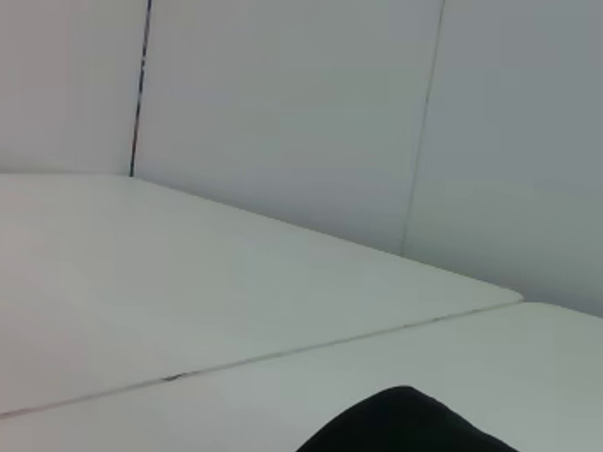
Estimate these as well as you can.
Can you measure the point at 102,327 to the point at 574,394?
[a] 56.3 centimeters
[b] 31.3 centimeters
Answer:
[b]
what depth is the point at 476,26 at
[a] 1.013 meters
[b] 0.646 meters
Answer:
[a]
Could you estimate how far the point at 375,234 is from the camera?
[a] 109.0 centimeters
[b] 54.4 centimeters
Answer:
[a]
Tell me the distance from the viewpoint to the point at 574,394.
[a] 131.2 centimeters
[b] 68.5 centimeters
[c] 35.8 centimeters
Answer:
[b]
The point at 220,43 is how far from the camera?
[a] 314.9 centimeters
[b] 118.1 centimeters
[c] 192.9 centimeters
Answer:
[b]
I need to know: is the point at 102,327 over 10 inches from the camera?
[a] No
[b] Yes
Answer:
[b]
